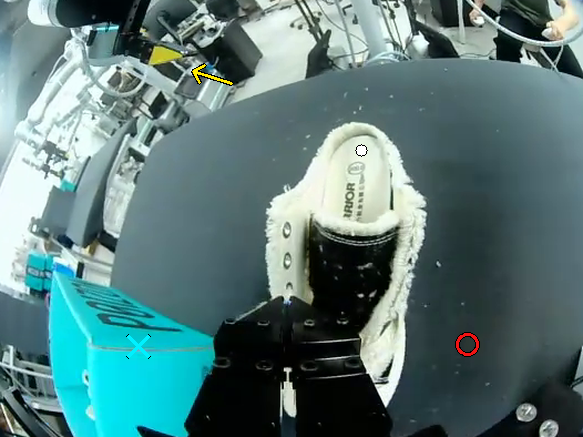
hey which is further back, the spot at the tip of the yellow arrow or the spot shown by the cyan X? spot at the tip of the yellow arrow
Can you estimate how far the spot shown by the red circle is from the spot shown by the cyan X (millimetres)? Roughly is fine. 268
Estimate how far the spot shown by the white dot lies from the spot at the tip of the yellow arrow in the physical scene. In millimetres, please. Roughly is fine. 2358
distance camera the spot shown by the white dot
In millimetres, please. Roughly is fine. 194
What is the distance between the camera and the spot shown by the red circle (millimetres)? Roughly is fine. 131
